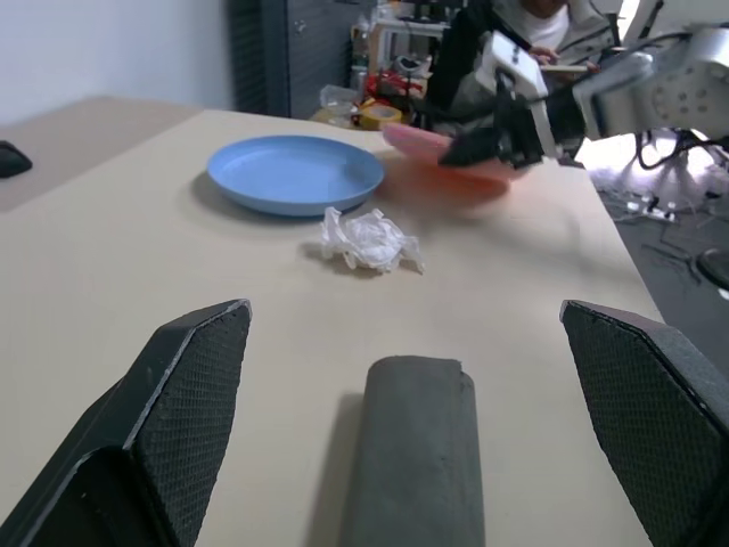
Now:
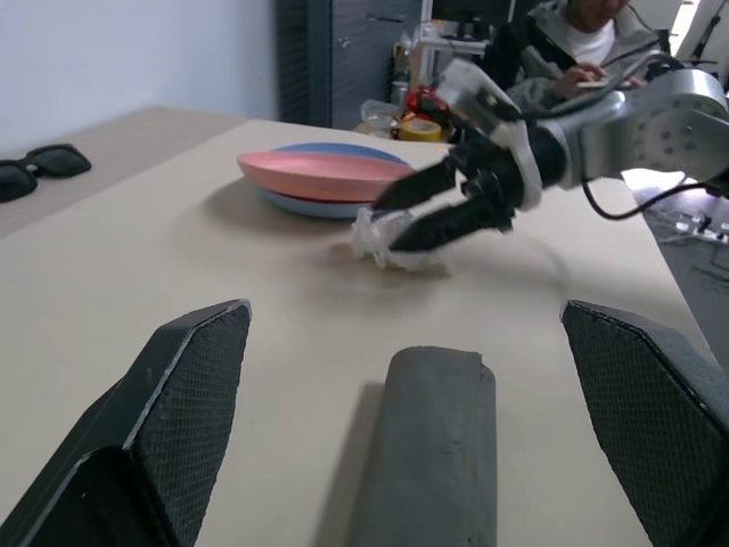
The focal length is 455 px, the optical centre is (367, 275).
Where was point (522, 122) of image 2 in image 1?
moved
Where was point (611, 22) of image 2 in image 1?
[564, 7]
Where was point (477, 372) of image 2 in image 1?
[458, 381]
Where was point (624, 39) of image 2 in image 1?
[578, 25]
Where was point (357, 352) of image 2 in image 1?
[332, 361]
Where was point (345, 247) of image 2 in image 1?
[314, 247]
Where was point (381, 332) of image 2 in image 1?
[355, 337]
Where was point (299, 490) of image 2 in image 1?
[281, 516]
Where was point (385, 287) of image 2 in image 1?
[357, 289]
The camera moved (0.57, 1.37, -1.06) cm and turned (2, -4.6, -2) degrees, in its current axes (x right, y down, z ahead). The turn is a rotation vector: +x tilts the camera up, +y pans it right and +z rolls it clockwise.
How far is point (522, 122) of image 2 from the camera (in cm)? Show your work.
Match in image 1: it moved, so can't triangulate
Depth ≈ 31.5 cm
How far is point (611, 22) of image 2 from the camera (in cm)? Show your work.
Match in image 1: (564, 7)
Lens distortion: small
With the camera's turn undone = (564, 7) rotated by (-2, 4.6, 2) degrees = (614, 26)
Disparity in y = 26 − 22 = 4 px, too small to triangulate
Depth ≈ 115.6 cm
